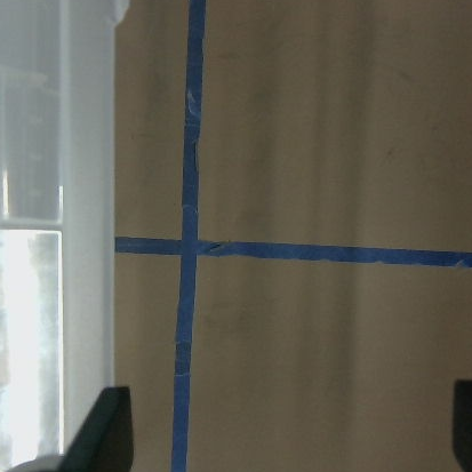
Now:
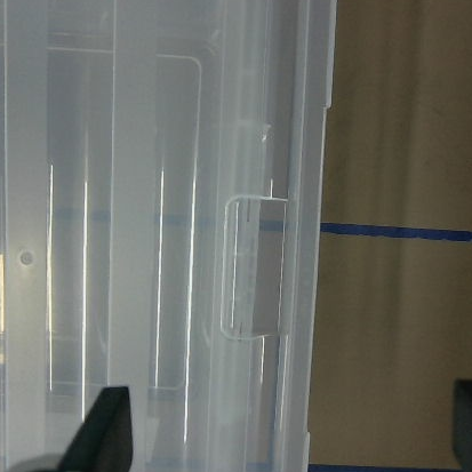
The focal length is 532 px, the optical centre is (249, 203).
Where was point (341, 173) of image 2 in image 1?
[263, 168]
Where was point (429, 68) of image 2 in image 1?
[391, 10]
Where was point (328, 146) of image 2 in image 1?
[243, 129]
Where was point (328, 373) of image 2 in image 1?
[252, 457]
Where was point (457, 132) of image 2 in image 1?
[434, 106]
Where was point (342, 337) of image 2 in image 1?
[271, 407]
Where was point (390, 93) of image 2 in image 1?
[333, 48]
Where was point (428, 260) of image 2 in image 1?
[393, 294]
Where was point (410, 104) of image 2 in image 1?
[364, 65]
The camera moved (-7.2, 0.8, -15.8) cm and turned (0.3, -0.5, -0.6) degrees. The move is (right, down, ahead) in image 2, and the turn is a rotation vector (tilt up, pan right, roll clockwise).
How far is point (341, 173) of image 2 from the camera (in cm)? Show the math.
Match in image 1: (263, 168)
Lens distortion: small
Without the rotation = (263, 168) rotated by (-0.3, 0.5, 0.6) degrees = (268, 171)
Shift in x = 268 - 341 = -73 px
Pixels from centre = 268 - 249 = 19 px
Depth = (focal length * move right - pixels from centre * move ahead) / shift = (532 * (-7.2) - 19 * (-15.8)) / (-73) = (-3830.4 - (-300.2)) / (-73) = -3530.2 / (-73) = 48.4 cm
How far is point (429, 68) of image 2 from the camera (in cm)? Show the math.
Match in image 1: (391, 10)
Lens distortion: small
Without the rotation = (391, 10) rotated by (-0.3, 0.5, 0.6) degrees = (398, 14)
Shift in y = 14 - 68 = -54 px
Pixels from centre = 14 - 203 = -189 px
Depth = (focal length * move down - pixels from centre * move ahead) / shift = (532 * 0.8 - (-189) * (-15.8)) / (-54) = (425.6 - 2986.2) / (-54) = -2560.6 / (-54) = 47.4 cm
